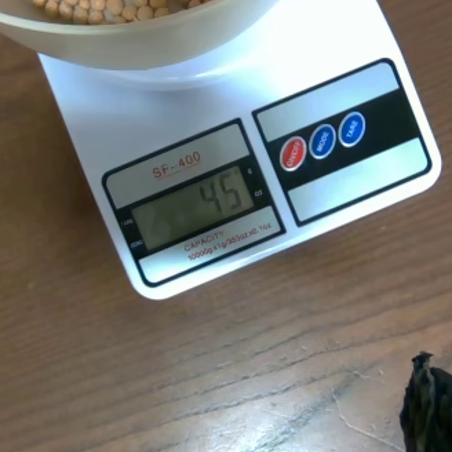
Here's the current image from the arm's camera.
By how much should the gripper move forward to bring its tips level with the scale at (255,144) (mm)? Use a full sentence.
Along the gripper's pointing direction, the scale at (255,144) lies ahead of the fingertips by 125 millimetres.
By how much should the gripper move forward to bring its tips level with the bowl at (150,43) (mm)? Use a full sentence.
Along the gripper's pointing direction, the bowl at (150,43) lies ahead of the fingertips by 69 millimetres.
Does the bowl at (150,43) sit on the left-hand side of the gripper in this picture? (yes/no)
Yes
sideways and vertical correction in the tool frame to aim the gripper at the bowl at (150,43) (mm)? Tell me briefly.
It's 13 millimetres to the left and 65 millimetres up.
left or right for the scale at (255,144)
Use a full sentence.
Relative to the gripper, the scale at (255,144) is on the right.
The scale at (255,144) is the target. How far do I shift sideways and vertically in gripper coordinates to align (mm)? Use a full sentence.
It's 25 millimetres to the right and 21 millimetres up in the gripper's frame.
